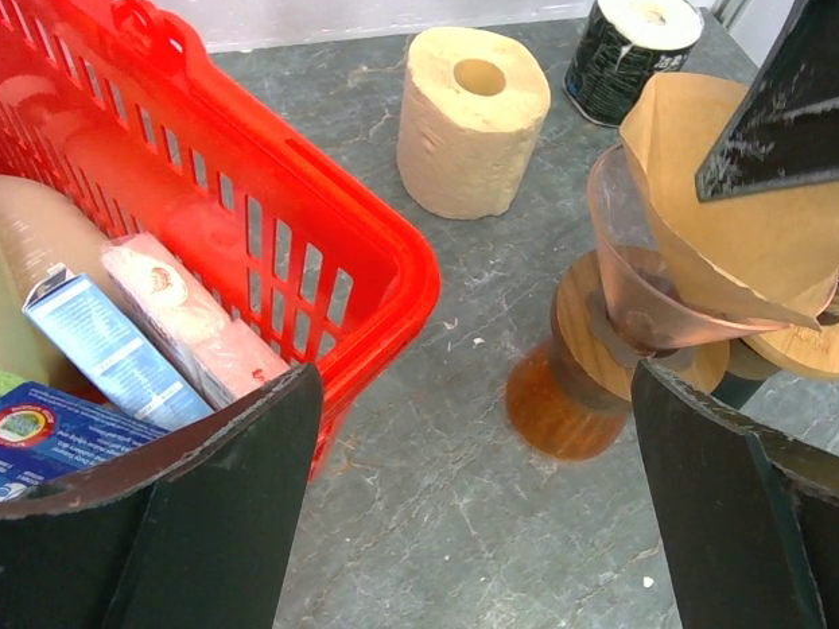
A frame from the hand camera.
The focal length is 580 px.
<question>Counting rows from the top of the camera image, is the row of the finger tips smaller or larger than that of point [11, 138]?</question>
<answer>larger</answer>
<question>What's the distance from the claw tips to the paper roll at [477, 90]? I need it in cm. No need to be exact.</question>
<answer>about 36 centimetres</answer>
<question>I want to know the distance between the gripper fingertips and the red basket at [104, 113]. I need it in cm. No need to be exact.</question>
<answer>about 22 centimetres</answer>
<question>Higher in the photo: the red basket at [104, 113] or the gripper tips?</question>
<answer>the red basket at [104, 113]</answer>
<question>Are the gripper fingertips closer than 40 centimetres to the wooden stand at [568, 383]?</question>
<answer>yes</answer>
